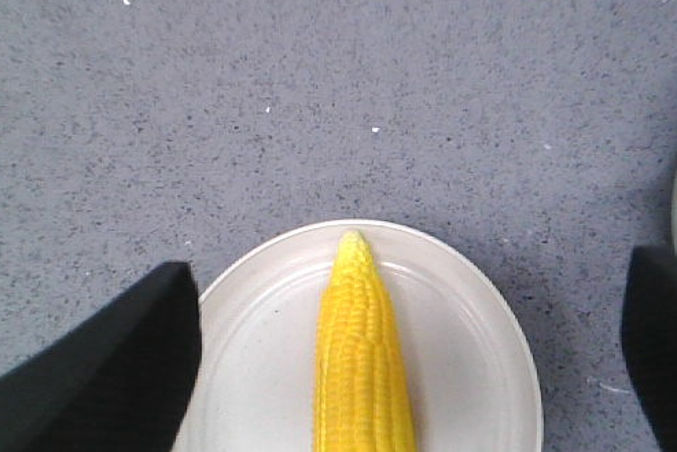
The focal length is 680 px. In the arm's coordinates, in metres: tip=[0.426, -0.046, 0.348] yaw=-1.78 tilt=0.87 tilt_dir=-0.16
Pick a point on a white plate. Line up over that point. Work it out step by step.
White plate: pixel (247, 427)
Going straight down, the gripper lands at: (424, 429)
Gap right in the picture: about -0.091 m
Gap up in the picture: about 0.002 m
Picture right, in the arm's axes = (cos(yaw), sin(yaw)) = (cos(-1.78), sin(-1.78)) = (-0.208, -0.978)
Picture up, in the arm's axes = (-sin(yaw), cos(yaw)) = (0.978, -0.208)
Move = gap right * picture right + gap up * picture up = -0.091 * (-0.208, -0.978) + 0.002 * (0.978, -0.208) = (0.021, 0.089) m
Target = tip + move = (0.426, -0.046) + (0.021, 0.089) = (0.447, 0.043) m
Distance to move = sqrt(0.021^2 + 0.089^2) = 0.091 m
Lined up before moving (within 0.02 m)? 0.091 >= 0.02, so no
